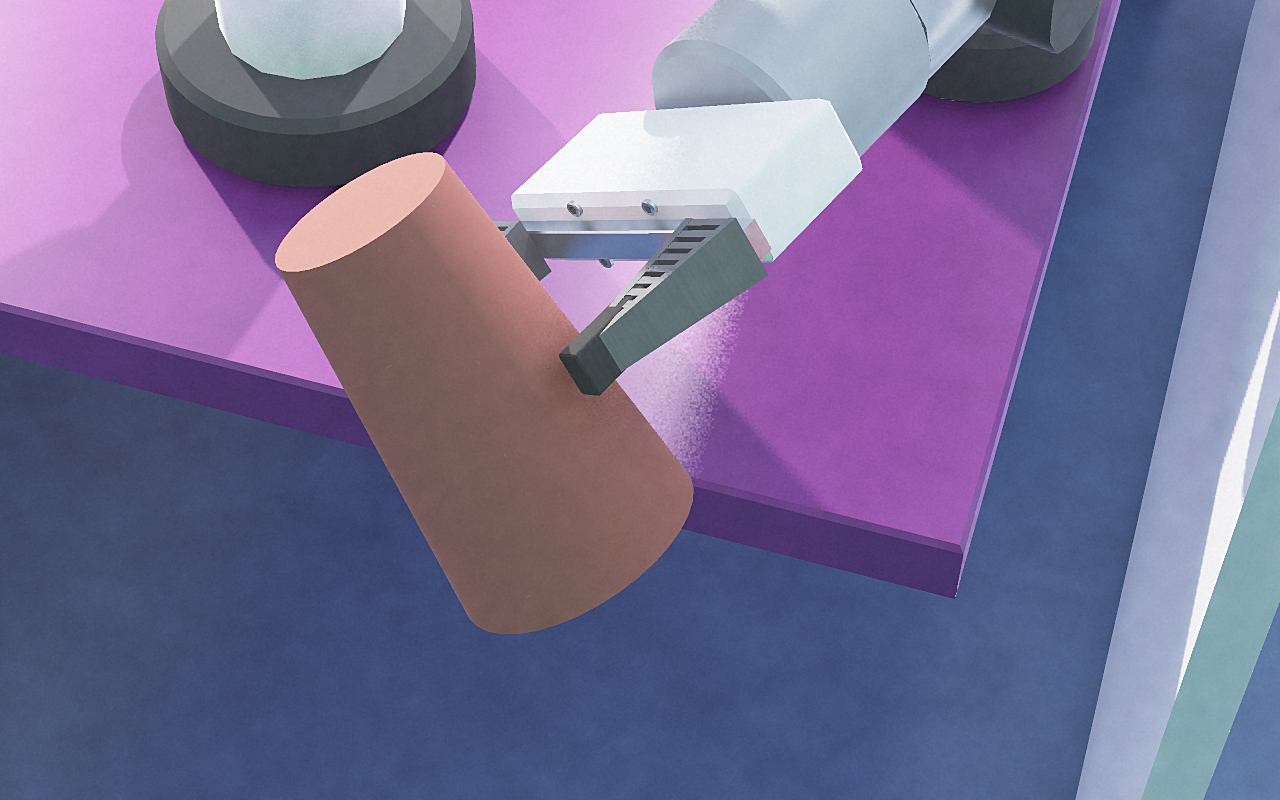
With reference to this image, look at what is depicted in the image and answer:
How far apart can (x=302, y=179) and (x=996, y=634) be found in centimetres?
85.6

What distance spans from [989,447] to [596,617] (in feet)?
2.733

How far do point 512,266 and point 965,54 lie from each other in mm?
329

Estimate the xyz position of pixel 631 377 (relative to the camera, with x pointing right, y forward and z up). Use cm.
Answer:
(-0.3, 80.8, 0.8)

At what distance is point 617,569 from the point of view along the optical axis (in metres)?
0.610

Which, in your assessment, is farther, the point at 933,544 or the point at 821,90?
the point at 933,544

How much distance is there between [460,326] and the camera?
0.583 meters

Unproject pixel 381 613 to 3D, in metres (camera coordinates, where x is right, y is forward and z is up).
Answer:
(-0.178, 1.600, -0.147)

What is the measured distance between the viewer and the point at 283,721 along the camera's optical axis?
1.545m

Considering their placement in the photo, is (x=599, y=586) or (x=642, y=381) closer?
(x=599, y=586)

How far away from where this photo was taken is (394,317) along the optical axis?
57.9 cm

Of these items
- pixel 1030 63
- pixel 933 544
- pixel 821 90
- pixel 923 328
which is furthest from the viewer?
pixel 1030 63

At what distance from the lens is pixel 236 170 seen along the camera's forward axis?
862 mm

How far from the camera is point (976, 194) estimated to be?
0.864 m

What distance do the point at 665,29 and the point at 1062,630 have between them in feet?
2.590

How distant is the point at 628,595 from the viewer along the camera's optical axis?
5.281 feet

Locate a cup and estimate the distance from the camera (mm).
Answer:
(480, 399), 588 mm

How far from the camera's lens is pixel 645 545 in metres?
0.613
